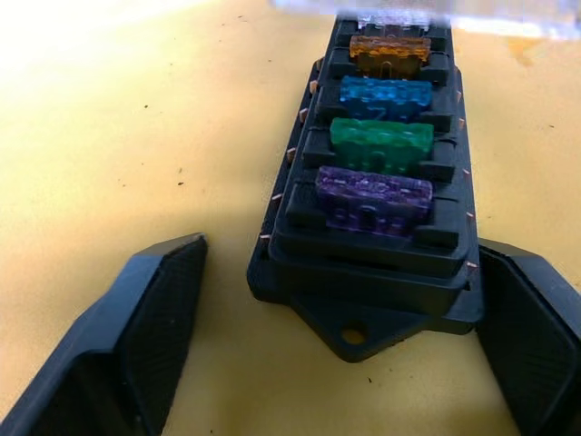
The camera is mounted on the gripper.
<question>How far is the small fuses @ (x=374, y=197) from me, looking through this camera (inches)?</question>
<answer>Roughly 2.9 in.</answer>
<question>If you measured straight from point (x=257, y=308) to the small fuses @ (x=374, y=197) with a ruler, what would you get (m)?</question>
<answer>I get 0.044 m.</answer>
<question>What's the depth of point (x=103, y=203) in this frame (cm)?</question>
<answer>Approximately 11.7 cm.</answer>
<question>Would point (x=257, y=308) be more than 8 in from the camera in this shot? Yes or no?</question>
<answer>no</answer>
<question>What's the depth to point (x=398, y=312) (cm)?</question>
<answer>Depth: 8.0 cm.</answer>
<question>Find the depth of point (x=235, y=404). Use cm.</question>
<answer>Around 8.1 cm.</answer>
